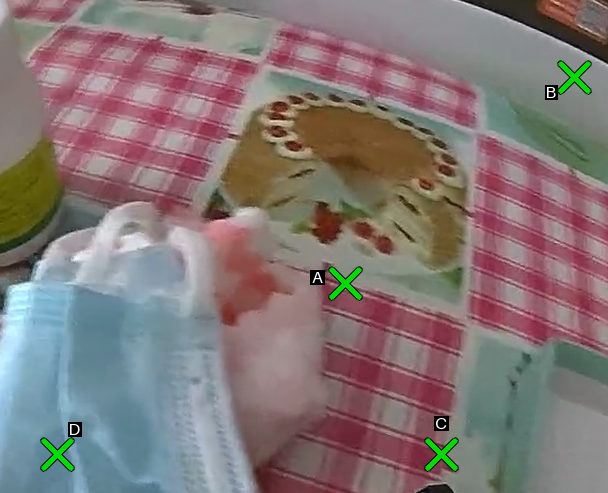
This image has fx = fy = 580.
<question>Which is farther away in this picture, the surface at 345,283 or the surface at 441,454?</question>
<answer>The surface at 345,283</answer>
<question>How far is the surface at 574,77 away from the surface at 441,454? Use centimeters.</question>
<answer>29.0 cm</answer>
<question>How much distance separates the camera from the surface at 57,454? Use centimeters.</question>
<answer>11.4 cm</answer>
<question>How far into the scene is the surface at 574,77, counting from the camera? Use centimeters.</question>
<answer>36.0 cm</answer>
